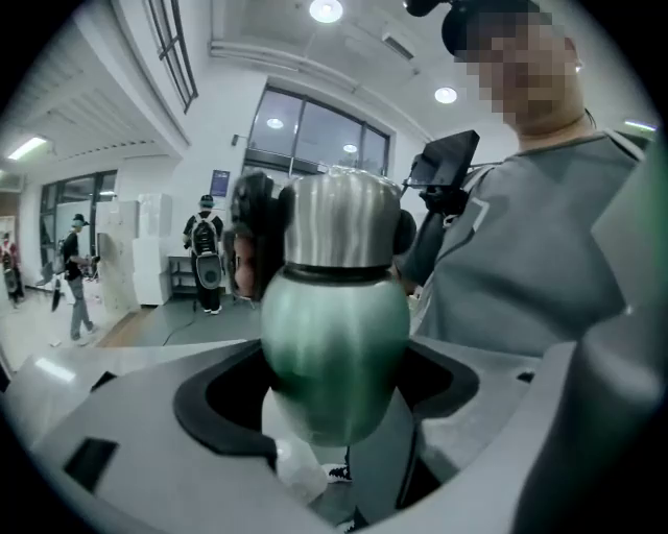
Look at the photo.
[request] Where along the depth axis is the surface at <363, 310>, counting from the camera? A rough figure will do.
[reply] Roughly 0.1 metres.
[request] If I'm looking through this camera, how far away is the surface at <217, 161>? A rough figure will do.
[reply] Roughly 2.0 metres.
[request] Who's farther from the camera here, the surface at <222, 332> or the surface at <367, 168>?
[reply] The surface at <367, 168>.
